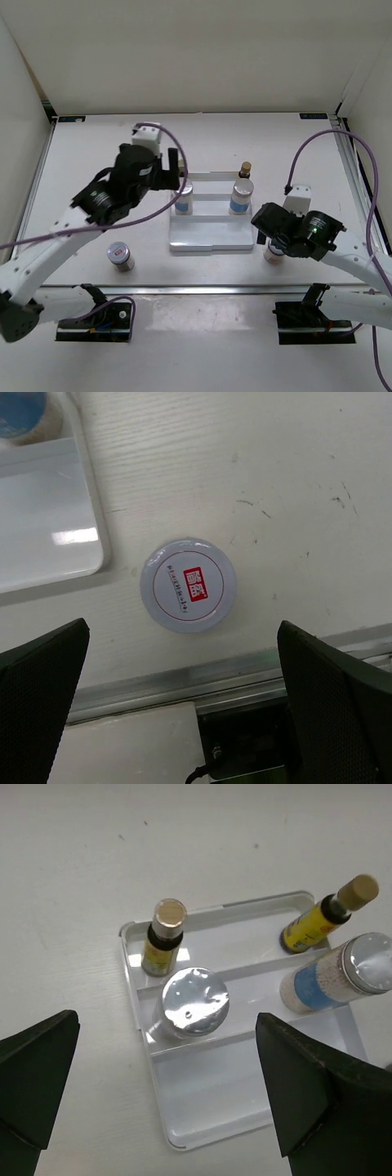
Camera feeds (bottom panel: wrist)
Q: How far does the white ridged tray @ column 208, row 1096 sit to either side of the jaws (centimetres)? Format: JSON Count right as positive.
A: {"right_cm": 4.4}
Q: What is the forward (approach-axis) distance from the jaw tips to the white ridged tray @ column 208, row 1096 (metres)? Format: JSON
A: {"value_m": 0.062}
